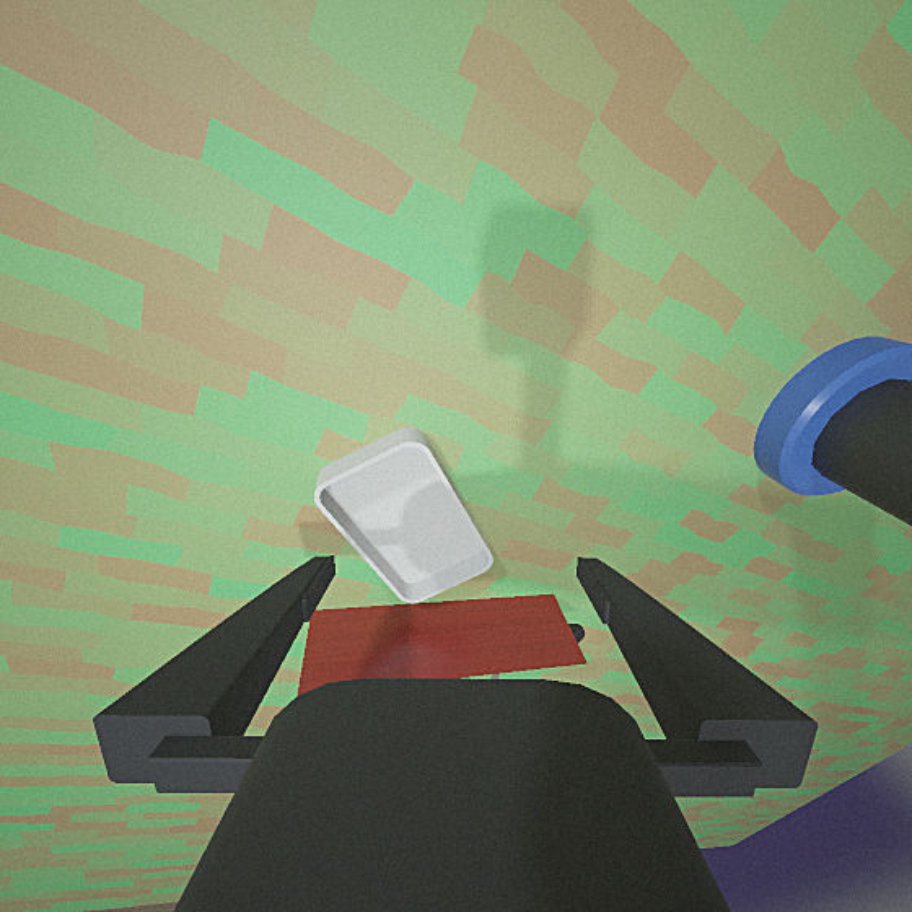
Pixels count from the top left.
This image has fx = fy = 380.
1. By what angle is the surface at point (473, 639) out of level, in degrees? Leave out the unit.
90
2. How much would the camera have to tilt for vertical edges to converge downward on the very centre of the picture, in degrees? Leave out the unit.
32
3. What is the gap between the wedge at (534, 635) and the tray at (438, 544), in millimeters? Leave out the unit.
19
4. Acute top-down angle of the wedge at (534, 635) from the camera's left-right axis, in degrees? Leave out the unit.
7
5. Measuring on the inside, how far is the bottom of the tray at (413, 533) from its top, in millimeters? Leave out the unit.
12
